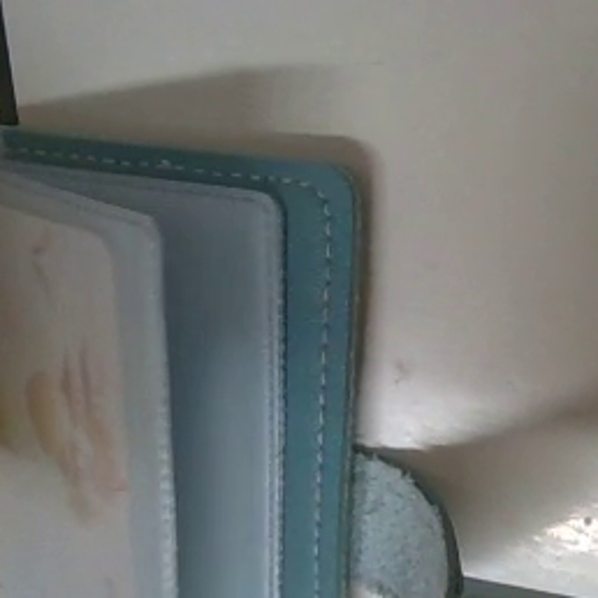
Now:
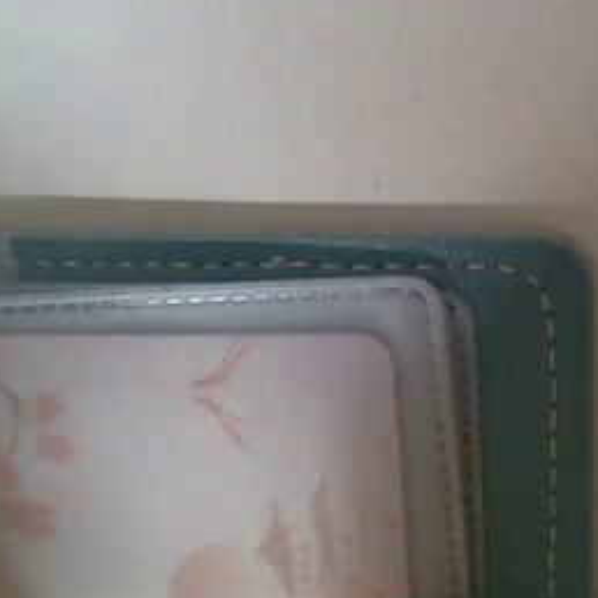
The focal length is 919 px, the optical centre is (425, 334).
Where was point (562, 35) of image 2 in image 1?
[417, 20]
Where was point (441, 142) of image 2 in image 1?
[345, 96]
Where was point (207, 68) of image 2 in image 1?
[195, 51]
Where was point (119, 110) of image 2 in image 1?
[139, 81]
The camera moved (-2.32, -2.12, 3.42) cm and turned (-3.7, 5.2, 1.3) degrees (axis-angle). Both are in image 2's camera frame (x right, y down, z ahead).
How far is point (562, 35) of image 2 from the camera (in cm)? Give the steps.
Match in image 1: (417, 20)
Lens distortion: small
Corrected for the turn = (417, 20) rotated by (3.7, -5.2, -1.3) degrees = (324, -49)
Parallax in x = 324 - 562 = -238 px
Pixels from centre = 324 - 425 = -101 px
Depth = (focal length * move right - pixels from centre * move ahead) / parallax = (919 * (-2.32) - (-101) * 3.42) / (-238) = (-2132.08 - (-345.42)) / (-238) = -1786.66 / (-238) = 7.5 cm
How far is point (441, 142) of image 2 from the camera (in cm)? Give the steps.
Match in image 1: (345, 96)
Lens distortion: small
Corrected for the turn = (345, 96) rotated by (3.7, -5.2, -1.3) degrees = (251, 31)
Parallax in x = 251 - 441 = -190 px
Pixels from centre = 251 - 425 = -174 px
Depth = (focal length * move right - pixels from centre * move ahead) / parallax = (919 * (-2.32) - (-174) * 3.42) / (-190) = (-2132.08 - (-595.08)) / (-190) = -1537 / (-190) = 8.1 cm
